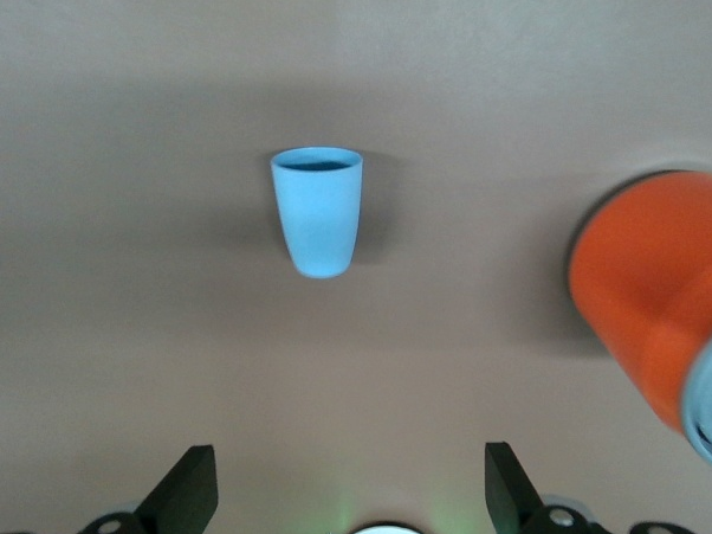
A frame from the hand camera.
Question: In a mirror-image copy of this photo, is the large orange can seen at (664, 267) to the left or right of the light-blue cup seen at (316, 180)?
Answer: Left

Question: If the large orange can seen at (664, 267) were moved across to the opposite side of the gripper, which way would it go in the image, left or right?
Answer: Left

